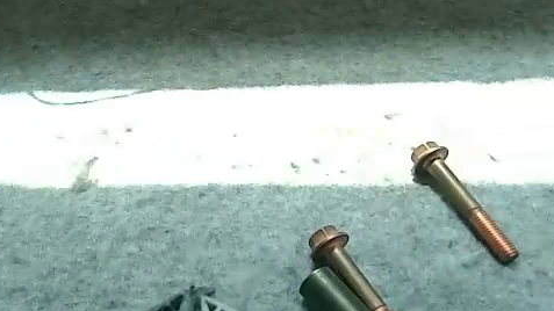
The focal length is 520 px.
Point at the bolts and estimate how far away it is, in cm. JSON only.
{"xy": [463, 199], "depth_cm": 26.5}
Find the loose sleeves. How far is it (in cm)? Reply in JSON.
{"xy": [338, 303], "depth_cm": 22.2}
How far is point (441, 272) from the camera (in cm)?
24.8
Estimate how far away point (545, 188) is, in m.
0.281
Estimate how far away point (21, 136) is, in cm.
31.4
